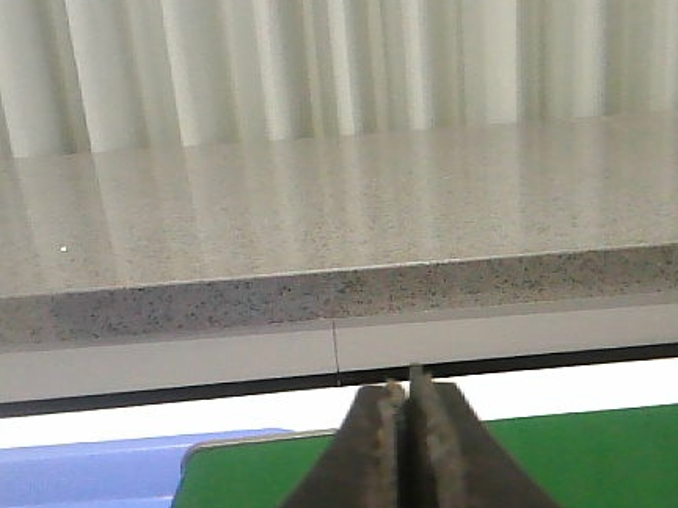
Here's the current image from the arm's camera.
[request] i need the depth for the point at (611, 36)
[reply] 1014 mm
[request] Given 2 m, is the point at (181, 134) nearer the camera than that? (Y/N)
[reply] Y
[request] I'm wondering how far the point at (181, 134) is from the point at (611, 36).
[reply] 605 mm
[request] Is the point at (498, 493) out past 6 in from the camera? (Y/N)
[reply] N
